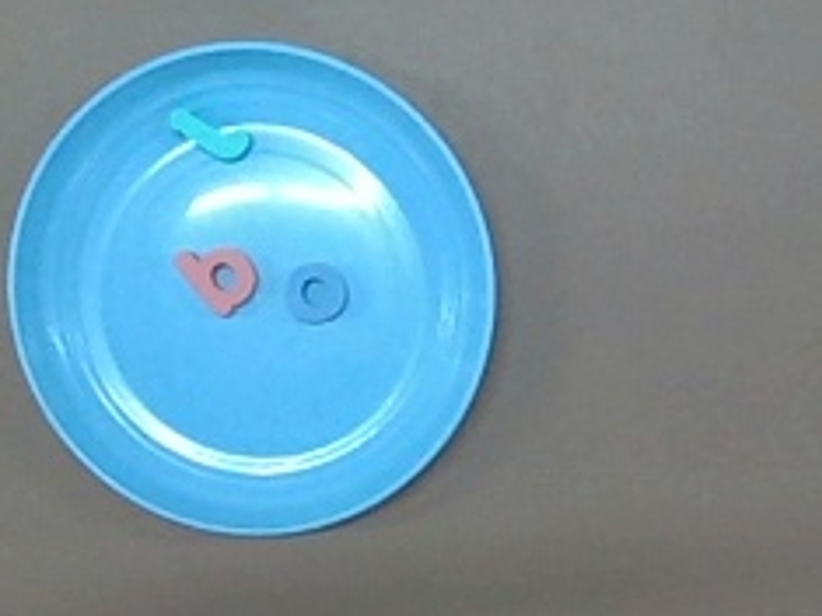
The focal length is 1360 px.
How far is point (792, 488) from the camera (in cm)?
58.6
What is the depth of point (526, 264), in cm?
57.0
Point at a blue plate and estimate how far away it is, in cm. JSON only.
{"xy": [253, 288], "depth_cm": 56.6}
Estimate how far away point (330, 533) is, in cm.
58.9
